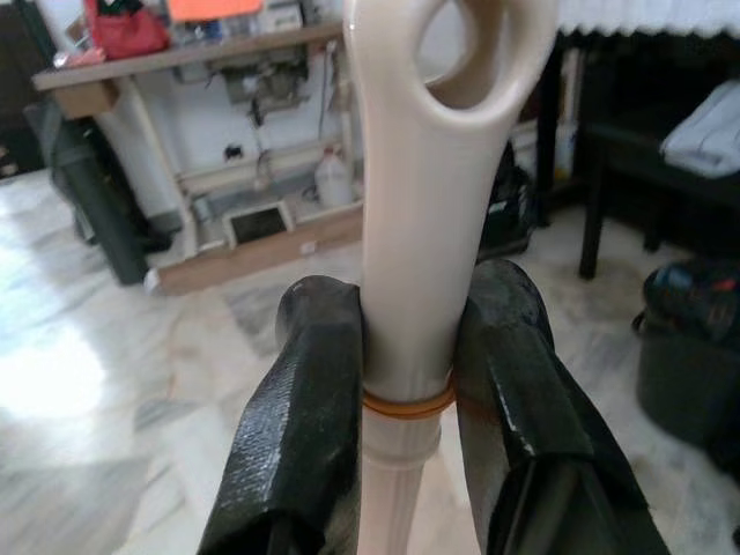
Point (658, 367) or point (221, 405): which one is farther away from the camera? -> Point (221, 405) is further away.
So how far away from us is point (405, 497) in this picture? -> 4.9 inches or so.
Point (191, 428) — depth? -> 42.3 inches from the camera.
